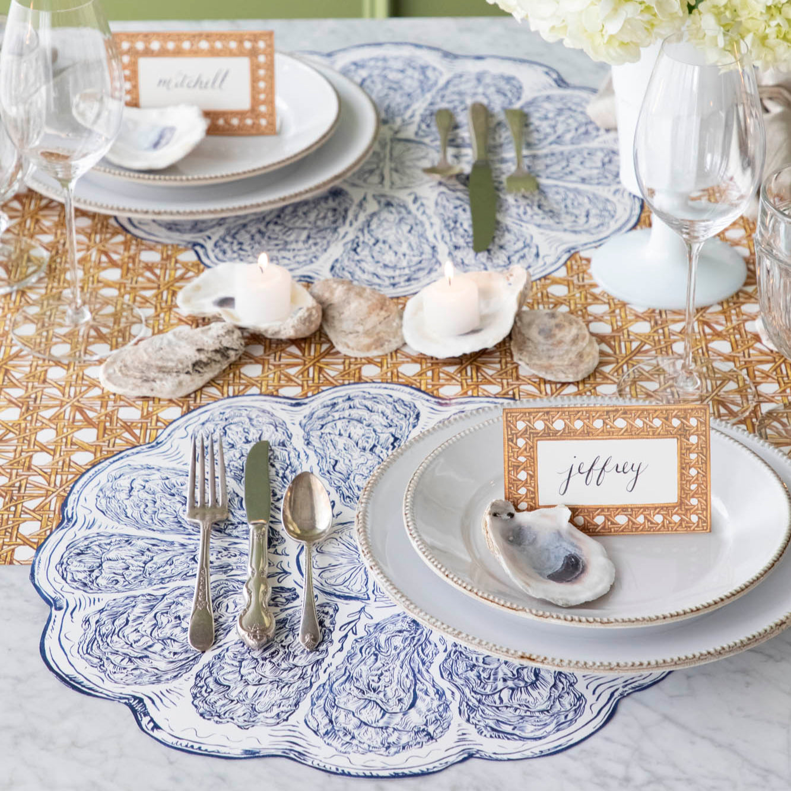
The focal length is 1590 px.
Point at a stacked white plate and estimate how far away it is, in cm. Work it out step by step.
Location: (246, 161)
Opposite edges: (44, 194), (377, 114)
Apparent size = √((377 - 44)² + (194 - 114)²) = 342 px
True size ≈ 27.1 cm
Distance = focal length × true size / apparent size = 1590 × 27.1 / 342 = 126.0 cm
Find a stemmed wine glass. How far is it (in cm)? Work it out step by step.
Location: (697, 197)
Opposite edges: (691, 399), (700, 51)
Apparent size = √((700 - 691)² + (399 - 51)²) = 348 px
True size ≈ 21.9 cm
Distance = focal length × true size / apparent size = 1590 × 21.9 / 348 = 100.1 cm
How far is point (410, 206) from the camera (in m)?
1.28
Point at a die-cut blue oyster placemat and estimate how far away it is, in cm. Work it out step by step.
Location: (282, 683)
Opposite edges: (64, 517), (586, 735)
Apparent size = √((586 - 64)² + (735 - 517)²) = 566 px
True size ≈ 32.2 cm
Distance = focal length × true size / apparent size = 1590 × 32.2 / 566 = 90.5 cm
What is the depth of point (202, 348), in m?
1.09
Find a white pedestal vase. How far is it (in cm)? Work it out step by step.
Location: (655, 245)
Opposite edges: (617, 67), (676, 309)
Apparent size = √((676 - 617)² + (309 - 67)²) = 249 px
True size ≈ 18.4 cm
Distance = focal length × true size / apparent size = 1590 × 18.4 / 249 = 117.5 cm
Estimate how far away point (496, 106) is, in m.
1.42
